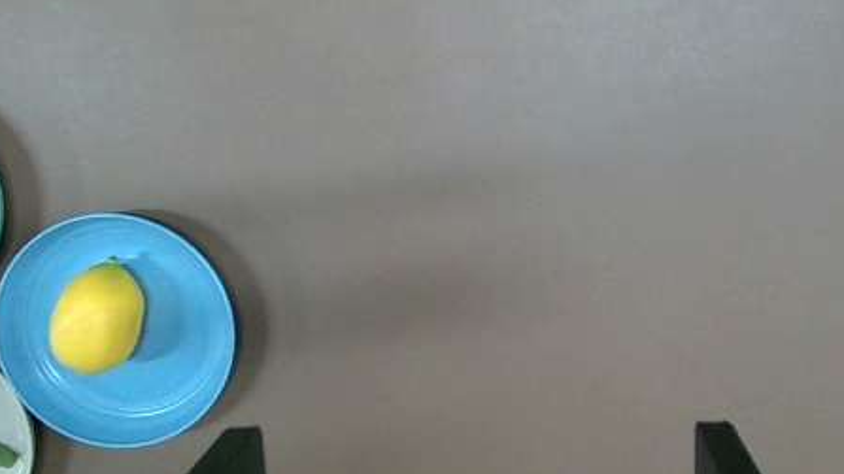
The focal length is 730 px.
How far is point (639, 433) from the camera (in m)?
0.63
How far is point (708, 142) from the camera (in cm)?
59.9
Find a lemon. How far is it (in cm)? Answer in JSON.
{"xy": [101, 306], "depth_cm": 55.7}
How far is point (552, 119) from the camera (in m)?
0.60
